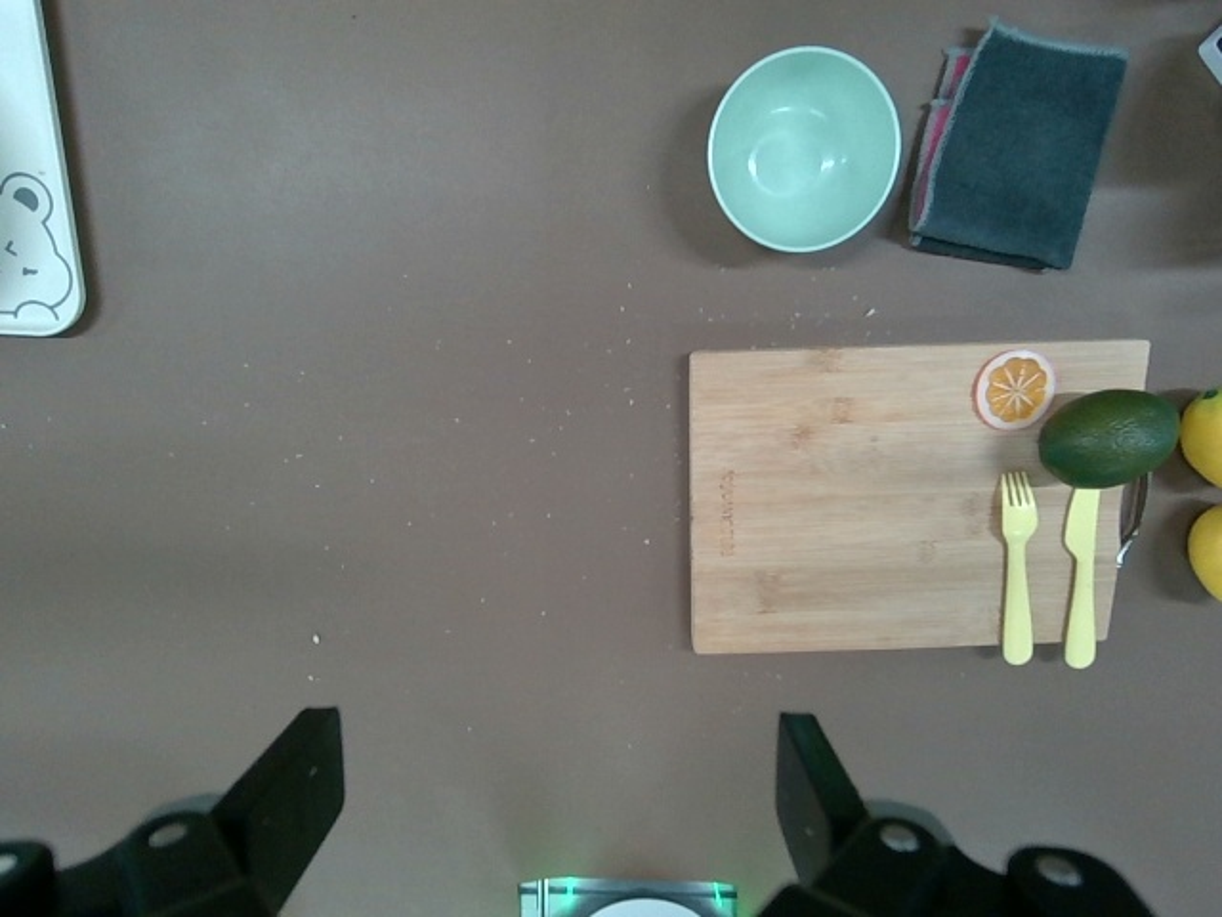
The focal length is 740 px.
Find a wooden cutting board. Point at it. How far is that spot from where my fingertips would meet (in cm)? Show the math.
Where the fingertips would meet: pixel (567, 730), depth ≈ 16.4 cm
Wooden cutting board: pixel (846, 463), depth ≈ 54.7 cm
Forward = object depth - fingertip depth = 54.7 - 16.4 = 38.3 cm
Right of the fingertips ≈ 18.2 cm
Down from the fingertips ≈ -5.9 cm
Total distance = √(forward² + right² + down²) = √(38.3² + 18.2² + (-5.9)²) = 42.8 cm
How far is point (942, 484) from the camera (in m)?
0.550
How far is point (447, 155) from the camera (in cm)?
51.1
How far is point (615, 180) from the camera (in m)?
0.514
